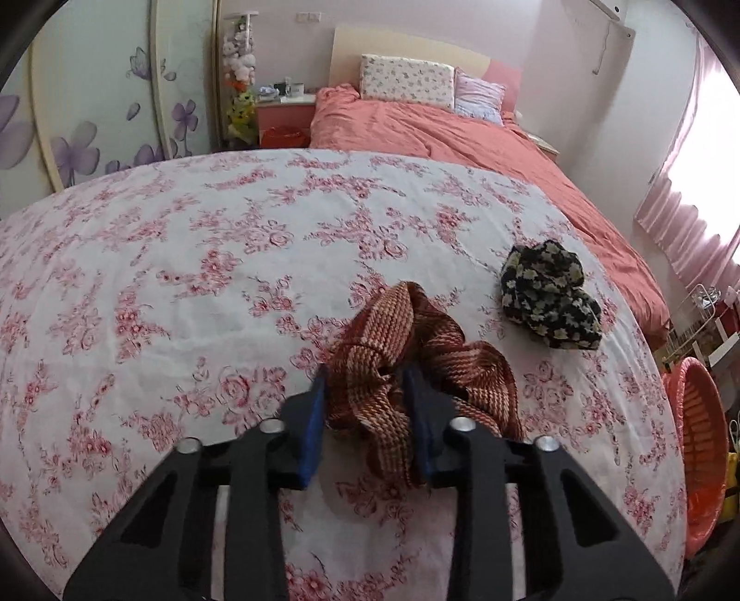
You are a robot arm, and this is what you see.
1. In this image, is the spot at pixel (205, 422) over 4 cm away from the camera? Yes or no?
Yes.
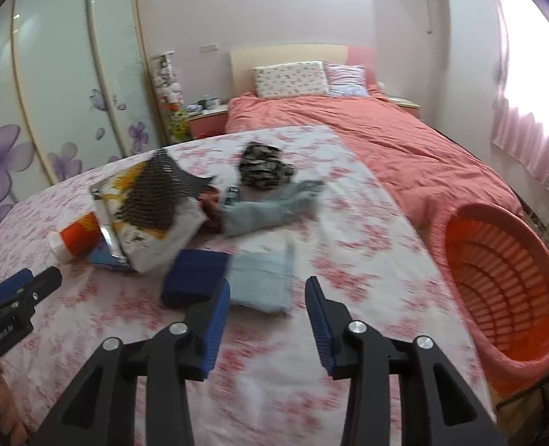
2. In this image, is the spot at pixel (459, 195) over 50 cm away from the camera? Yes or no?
Yes.
